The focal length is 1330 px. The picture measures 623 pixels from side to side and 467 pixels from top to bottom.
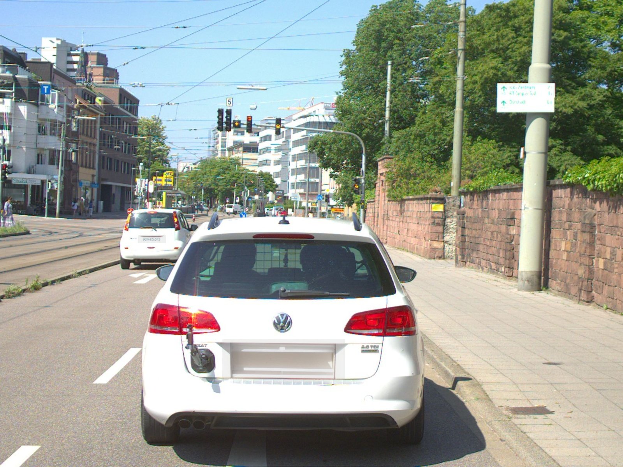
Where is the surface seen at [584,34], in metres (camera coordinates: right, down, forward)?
(13.36, -9.67, 65.29)

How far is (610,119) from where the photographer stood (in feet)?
208

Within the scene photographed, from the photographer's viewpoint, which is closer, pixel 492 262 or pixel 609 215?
pixel 609 215

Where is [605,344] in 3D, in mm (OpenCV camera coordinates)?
(3089, 1156, 14030)

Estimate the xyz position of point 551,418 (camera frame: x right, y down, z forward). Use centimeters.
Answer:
(171, 130, 949)

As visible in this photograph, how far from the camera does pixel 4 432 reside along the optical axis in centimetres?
874

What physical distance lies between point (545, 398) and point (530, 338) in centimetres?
403

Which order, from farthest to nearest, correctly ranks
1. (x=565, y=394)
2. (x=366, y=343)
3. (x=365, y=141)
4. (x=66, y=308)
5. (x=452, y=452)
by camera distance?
(x=365, y=141)
(x=66, y=308)
(x=565, y=394)
(x=452, y=452)
(x=366, y=343)

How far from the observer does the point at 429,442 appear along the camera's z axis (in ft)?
25.3

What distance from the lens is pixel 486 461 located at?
797 centimetres

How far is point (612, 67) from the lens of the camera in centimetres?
6260

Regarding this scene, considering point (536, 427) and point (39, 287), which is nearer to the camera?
point (536, 427)

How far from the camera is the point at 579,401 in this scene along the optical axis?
10371mm

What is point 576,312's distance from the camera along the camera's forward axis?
18.1m

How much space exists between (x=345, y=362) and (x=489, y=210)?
86.7 feet

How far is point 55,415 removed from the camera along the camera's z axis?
942 centimetres

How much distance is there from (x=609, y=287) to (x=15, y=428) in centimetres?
1260

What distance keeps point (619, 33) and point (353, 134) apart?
664 inches

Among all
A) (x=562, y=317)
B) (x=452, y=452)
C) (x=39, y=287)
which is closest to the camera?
(x=452, y=452)

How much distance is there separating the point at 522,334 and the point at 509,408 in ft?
17.2

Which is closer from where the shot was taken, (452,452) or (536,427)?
(452,452)

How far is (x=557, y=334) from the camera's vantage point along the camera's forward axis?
14979 mm

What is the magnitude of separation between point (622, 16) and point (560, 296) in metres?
49.1
